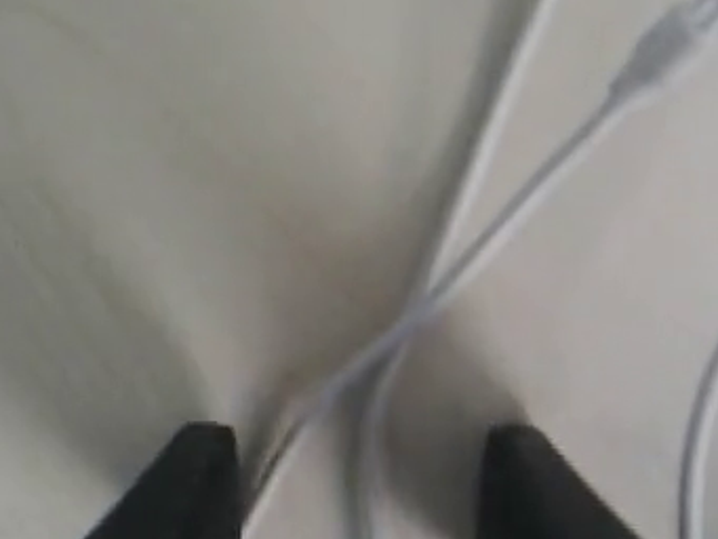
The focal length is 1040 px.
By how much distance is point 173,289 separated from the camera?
119mm

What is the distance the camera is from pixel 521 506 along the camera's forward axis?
98 mm

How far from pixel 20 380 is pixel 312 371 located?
1.37 inches

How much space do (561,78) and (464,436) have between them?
43mm

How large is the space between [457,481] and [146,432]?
37 millimetres

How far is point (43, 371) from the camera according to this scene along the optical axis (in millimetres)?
124

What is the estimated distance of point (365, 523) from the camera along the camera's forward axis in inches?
4.99

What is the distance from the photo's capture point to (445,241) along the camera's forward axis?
0.114 meters

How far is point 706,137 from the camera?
0.356 ft

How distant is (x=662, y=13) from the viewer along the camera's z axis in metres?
0.105

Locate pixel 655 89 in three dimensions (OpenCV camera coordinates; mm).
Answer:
(31, -19, 107)

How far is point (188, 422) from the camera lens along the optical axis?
0.408 feet

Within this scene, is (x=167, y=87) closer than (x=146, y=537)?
No

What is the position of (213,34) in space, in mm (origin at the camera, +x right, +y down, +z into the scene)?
(-15, -25, 109)

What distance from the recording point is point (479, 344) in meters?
0.118

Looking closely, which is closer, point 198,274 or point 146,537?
point 146,537

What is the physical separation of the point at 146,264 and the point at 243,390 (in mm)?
19

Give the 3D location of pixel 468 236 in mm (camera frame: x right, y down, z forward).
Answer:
(12, -4, 114)

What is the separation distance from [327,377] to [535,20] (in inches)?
1.84

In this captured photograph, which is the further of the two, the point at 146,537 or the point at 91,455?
the point at 91,455

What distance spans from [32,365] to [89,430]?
0.010 meters
